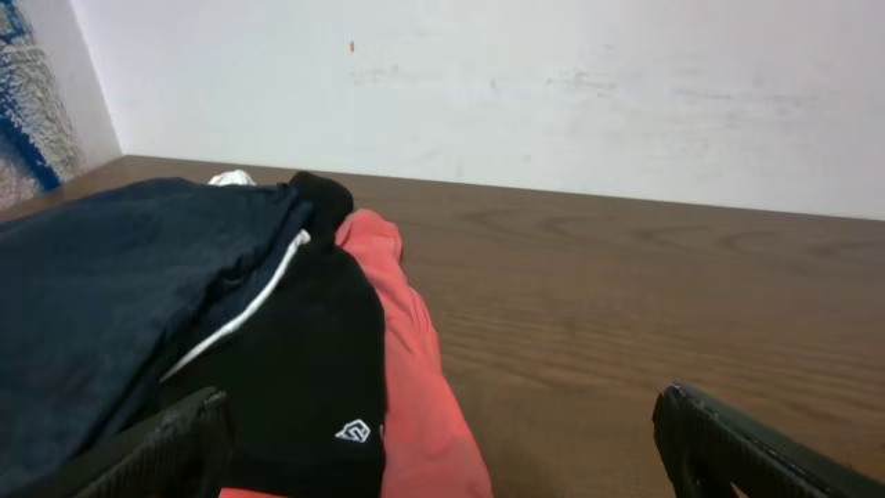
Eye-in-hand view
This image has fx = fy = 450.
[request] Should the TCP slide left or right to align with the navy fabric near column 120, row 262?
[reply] left
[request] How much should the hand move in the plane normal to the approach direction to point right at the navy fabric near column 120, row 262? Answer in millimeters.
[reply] 259 left; 92 down
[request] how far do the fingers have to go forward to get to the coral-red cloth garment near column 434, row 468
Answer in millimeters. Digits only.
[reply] 98
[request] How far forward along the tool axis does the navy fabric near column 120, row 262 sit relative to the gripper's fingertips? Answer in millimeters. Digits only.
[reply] 242
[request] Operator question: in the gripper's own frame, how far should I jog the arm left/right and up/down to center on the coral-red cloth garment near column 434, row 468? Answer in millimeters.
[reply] 6 left; 145 down
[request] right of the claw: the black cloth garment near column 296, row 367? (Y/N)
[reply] N
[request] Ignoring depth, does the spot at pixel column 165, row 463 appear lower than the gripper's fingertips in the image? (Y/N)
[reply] Y
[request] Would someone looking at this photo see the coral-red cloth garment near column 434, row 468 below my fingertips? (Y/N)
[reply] Y
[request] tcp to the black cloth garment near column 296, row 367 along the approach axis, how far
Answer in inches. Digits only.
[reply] 6.3
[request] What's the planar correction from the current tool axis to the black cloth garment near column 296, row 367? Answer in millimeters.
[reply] 99 left; 128 down
